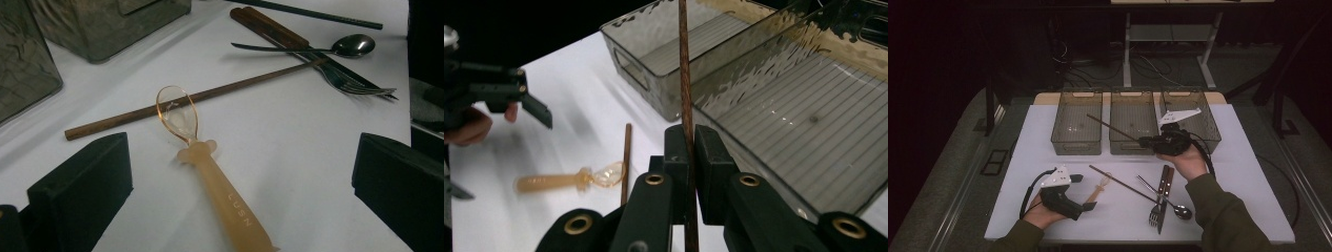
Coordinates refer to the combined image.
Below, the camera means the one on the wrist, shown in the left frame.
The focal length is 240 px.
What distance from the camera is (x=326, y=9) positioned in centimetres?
36.4

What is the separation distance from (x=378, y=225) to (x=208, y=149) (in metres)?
0.117

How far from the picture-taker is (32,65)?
0.157 metres

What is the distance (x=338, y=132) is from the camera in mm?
197

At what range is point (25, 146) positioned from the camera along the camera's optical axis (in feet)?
0.492

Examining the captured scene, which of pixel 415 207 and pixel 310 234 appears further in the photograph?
pixel 310 234

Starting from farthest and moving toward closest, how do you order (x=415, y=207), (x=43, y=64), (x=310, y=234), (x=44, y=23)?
(x=44, y=23) > (x=43, y=64) > (x=310, y=234) > (x=415, y=207)

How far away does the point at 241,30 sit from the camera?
0.285 meters

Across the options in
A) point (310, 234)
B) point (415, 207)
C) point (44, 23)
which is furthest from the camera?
point (44, 23)

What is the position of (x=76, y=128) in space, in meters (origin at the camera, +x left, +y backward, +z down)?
(0.099, -0.160, 0.001)

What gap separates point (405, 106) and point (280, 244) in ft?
0.641

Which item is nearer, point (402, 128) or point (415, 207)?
point (415, 207)

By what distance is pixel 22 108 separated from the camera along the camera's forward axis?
163 millimetres

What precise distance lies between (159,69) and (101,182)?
0.540ft

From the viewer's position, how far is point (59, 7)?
182mm

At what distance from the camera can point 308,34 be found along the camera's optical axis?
0.302 m

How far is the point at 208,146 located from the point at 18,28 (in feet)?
0.445

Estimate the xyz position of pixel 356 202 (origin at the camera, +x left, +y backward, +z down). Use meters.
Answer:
(-0.089, -0.158, 0.050)

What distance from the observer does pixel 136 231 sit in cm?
12.8

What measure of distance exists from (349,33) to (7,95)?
0.368 metres

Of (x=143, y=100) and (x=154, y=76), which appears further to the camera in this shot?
(x=154, y=76)

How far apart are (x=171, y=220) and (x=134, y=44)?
179 millimetres

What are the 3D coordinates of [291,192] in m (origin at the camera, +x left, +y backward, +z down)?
(-0.045, -0.156, 0.043)
